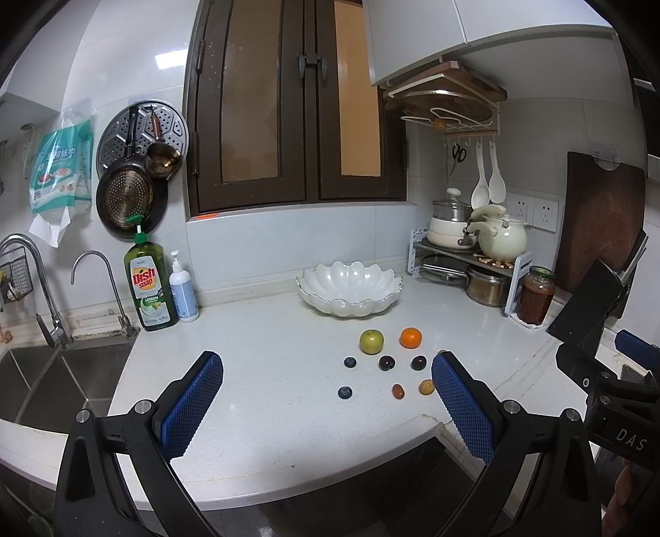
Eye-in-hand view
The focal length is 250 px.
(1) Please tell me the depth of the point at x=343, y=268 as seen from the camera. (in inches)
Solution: around 31.4 inches
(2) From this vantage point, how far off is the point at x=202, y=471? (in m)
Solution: around 0.230 metres
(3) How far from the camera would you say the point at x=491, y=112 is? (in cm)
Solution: around 46.6 centimetres
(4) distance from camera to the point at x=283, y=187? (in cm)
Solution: around 74.0 centimetres
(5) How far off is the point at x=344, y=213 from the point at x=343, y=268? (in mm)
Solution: around 171 millimetres
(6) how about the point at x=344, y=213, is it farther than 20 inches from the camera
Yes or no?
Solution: yes
